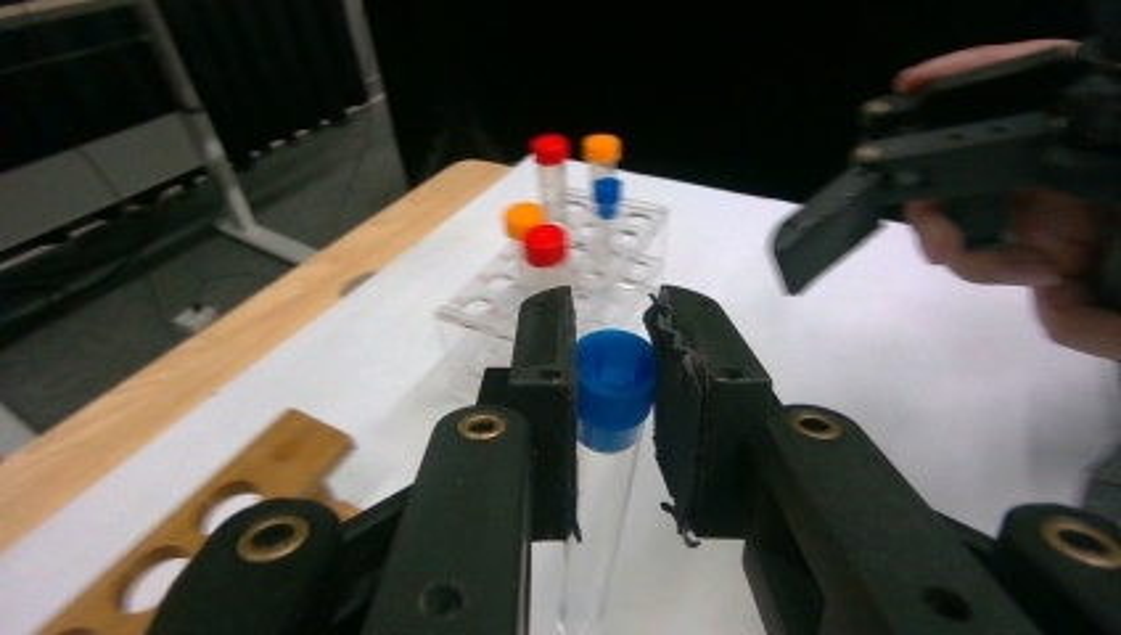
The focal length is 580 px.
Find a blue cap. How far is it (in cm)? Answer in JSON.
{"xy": [617, 366], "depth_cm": 9.3}
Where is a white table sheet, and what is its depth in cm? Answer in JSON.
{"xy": [913, 350], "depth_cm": 37.0}
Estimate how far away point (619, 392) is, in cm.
9.1
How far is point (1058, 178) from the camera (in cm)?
16.2
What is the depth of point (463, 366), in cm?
36.1
